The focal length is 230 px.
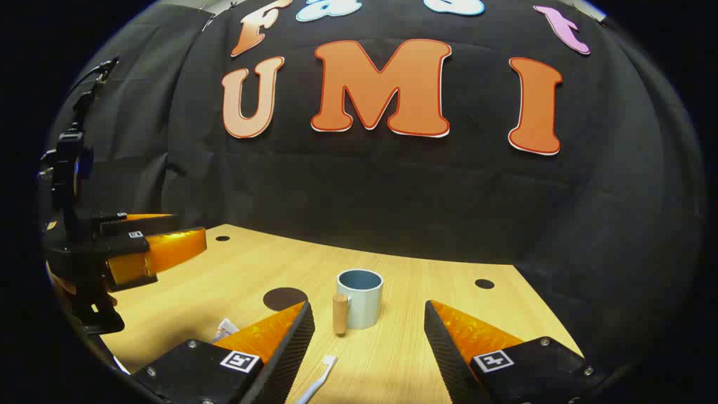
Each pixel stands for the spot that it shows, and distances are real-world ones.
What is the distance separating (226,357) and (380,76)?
0.603m

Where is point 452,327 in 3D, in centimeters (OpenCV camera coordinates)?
(5.0, 7.7, 9.8)

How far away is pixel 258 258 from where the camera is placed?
57.7cm

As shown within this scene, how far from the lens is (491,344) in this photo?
0.074 metres

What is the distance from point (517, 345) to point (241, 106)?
0.861 m

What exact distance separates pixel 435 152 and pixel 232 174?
2.275 feet

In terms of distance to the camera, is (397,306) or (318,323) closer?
(318,323)

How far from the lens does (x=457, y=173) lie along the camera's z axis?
1.713 feet

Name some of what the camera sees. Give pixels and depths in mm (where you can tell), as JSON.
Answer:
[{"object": "coaster", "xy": [285, 299], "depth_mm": 404}, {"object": "desktop", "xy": [409, 372], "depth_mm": 221}, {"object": "toothpaste", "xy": [223, 331]}, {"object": "toothbrush", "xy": [309, 390]}, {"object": "cup", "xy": [361, 299], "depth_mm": 311}]

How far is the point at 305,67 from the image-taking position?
523 mm

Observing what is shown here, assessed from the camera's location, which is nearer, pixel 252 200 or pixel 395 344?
pixel 395 344

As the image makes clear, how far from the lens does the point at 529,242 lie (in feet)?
1.665

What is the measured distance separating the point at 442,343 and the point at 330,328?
0.297 metres

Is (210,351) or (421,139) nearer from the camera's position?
(210,351)

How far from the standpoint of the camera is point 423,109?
484 millimetres

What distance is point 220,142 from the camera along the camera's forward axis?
71.6 cm

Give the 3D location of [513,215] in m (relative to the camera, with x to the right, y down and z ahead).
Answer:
(0.410, 0.036, 0.504)

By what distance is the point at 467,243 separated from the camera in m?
0.575
